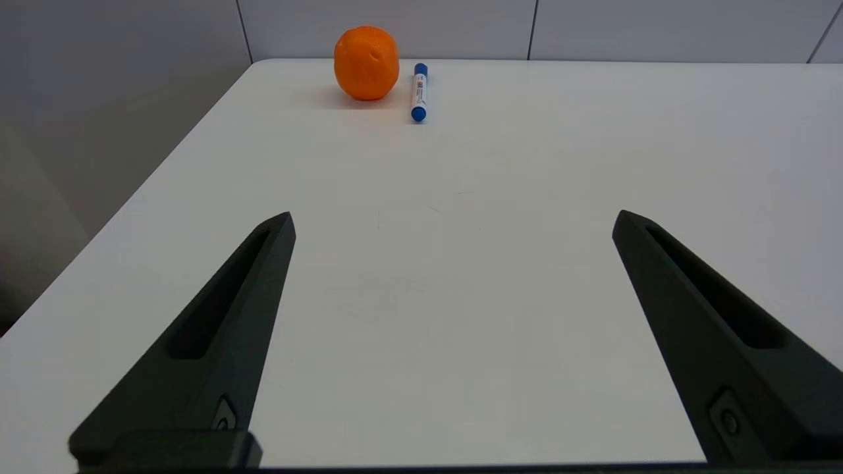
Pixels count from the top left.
(1) I need the width of the orange.
Solution: My estimate is 7.0 cm.
(2) What's the straight distance from the pen seen at x=419, y=79 over to the orange seen at x=364, y=50?
Solution: Roughly 8.3 cm.
